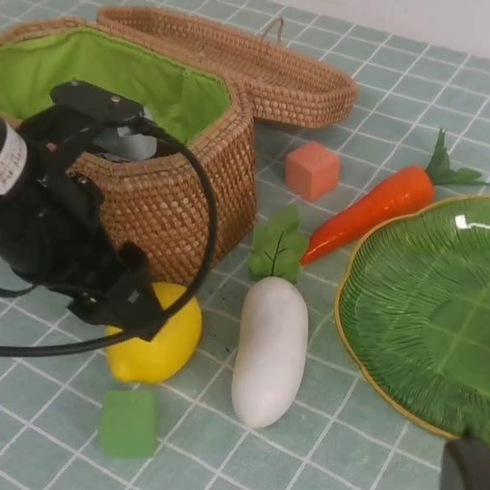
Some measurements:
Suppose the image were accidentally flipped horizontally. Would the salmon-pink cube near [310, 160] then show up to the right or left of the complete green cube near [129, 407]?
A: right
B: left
B
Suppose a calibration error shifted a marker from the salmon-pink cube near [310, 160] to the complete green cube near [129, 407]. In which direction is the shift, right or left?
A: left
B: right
A
